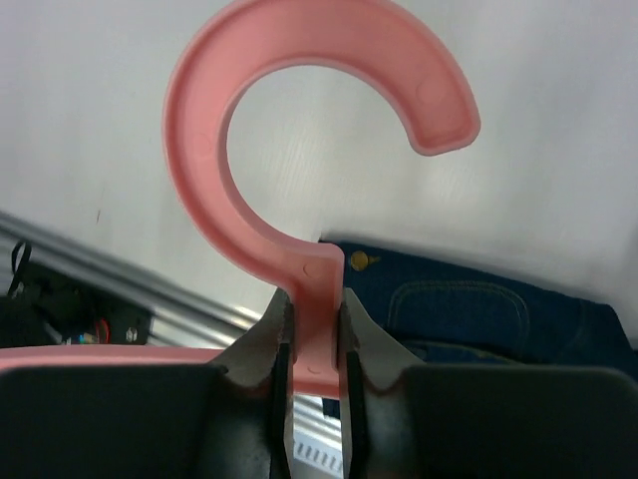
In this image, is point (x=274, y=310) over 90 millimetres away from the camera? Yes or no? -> yes
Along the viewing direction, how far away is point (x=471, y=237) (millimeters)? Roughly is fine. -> 386
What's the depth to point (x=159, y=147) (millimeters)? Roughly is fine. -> 442
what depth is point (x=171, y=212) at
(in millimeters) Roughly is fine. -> 458
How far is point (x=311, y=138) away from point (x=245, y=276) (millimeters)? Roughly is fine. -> 175
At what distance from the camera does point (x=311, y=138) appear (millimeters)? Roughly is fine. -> 400
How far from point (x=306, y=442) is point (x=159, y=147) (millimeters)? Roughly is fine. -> 399
